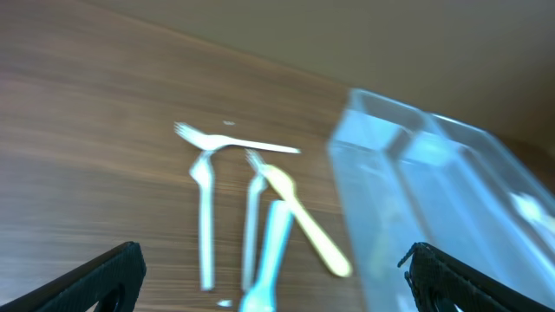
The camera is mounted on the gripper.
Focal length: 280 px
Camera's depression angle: 39 deg
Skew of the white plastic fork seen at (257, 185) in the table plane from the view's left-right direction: 86 deg
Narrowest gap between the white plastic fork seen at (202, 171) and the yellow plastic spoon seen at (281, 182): 4.9 cm
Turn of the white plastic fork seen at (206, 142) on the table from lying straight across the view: 6 deg
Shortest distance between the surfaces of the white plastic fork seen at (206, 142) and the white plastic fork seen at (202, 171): 1.3 cm
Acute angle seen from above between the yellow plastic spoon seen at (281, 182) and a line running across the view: 54 deg
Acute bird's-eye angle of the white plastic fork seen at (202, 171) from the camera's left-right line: 76 deg
